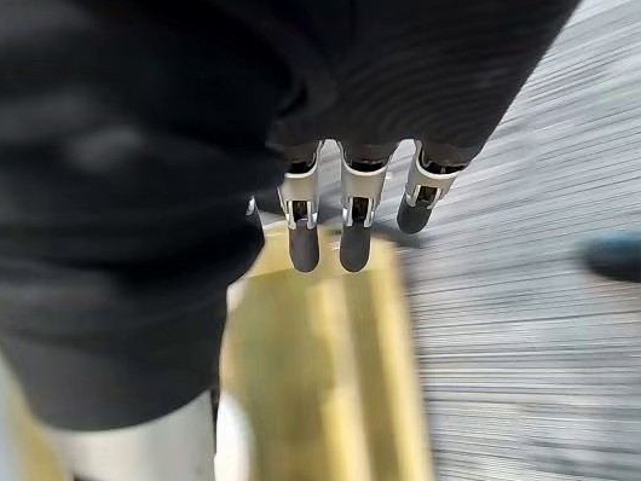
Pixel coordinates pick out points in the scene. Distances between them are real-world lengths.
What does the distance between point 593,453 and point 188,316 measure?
23.93 inches

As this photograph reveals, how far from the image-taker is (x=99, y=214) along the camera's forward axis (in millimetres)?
43

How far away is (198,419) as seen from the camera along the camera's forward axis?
0.198 ft

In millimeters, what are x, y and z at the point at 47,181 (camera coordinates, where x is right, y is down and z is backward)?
(-29, -6, -40)

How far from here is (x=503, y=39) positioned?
5.4 centimetres

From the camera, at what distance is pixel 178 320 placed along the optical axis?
0.053 meters

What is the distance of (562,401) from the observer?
46.9 cm

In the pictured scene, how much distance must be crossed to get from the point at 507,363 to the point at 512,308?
0.082 m

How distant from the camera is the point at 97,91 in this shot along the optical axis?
0.039 metres

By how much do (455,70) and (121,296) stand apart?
5.9 centimetres

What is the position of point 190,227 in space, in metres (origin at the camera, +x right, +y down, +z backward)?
(-0.018, -0.002, -0.050)

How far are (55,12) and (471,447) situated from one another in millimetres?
664

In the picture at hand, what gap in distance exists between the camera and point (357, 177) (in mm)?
131

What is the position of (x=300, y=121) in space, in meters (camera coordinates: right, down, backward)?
(-0.003, -0.021, -0.066)

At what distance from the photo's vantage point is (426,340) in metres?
0.598

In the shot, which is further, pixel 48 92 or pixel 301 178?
pixel 301 178

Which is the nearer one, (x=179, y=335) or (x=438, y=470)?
(x=179, y=335)

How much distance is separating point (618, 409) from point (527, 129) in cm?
39.3

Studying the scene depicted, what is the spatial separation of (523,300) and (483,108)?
1.723ft

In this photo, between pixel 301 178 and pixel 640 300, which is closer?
pixel 301 178

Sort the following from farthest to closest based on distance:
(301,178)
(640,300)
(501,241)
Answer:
(501,241), (640,300), (301,178)

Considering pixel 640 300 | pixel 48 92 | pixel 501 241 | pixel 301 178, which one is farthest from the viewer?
pixel 501 241

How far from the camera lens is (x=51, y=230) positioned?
1.67 inches
